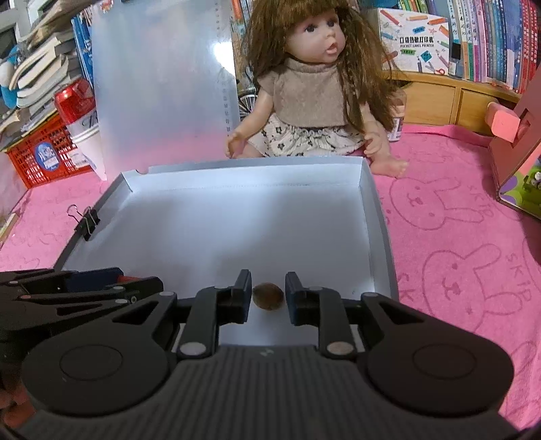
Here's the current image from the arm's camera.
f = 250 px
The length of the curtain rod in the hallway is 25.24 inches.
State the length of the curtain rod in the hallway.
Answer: The curtain rod in the hallway is 25.24 inches long.
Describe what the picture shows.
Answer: A black gripper holds a small brown object over a shallow white tray on a pink surface, with a long-haired doll, books and other items behind it.
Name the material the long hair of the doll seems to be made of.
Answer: Synthetic fibre
What's farther from the viewpoint: the brown nut at x=268, y=295 or the spot at x=184, y=211? Use a full sentence.
Answer: Between the brown nut at x=268, y=295 and the spot at x=184, y=211, the more distant from the lens is the spot at x=184, y=211.
